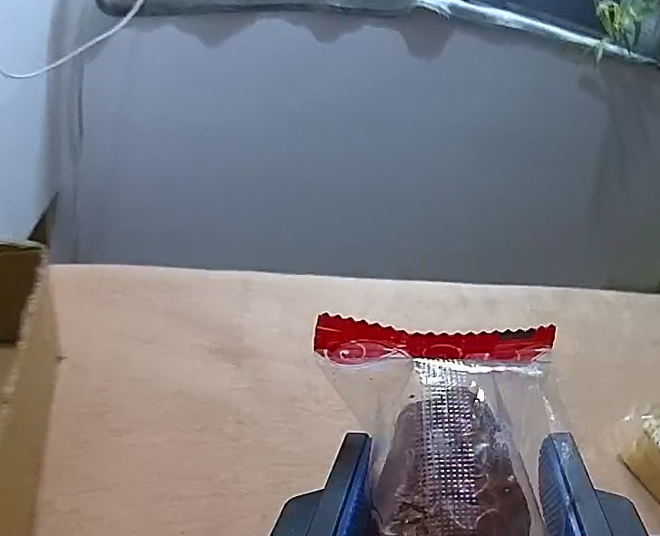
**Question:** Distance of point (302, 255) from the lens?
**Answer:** 84.2 cm.

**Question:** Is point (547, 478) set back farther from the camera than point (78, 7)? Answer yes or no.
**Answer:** No.

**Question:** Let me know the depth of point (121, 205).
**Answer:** 76.7 cm.

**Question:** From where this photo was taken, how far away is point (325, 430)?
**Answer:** 27.2 cm.

